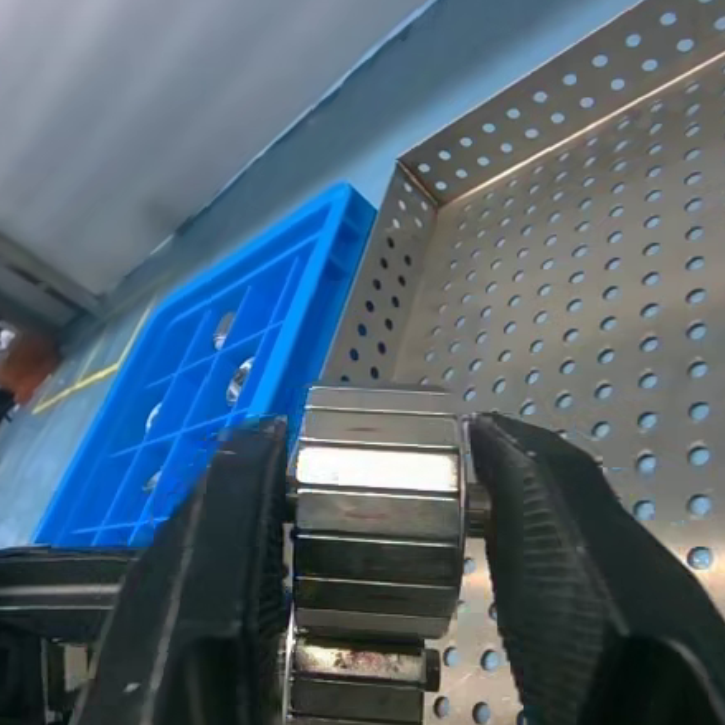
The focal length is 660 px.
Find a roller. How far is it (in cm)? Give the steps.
Position in the image: (375, 517)
Edge pixels: (295, 570), (461, 573)
Span in pixels = √((461 - 295)² + (573 - 570)²) = 166 px
Actual span ≈ 2.2 cm
Distance = focal length · actual span / span in pixels = 660 · 2.2 / 166 = 8.7 cm
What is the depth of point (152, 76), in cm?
78.0
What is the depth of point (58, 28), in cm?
76.3
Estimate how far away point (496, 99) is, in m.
0.338
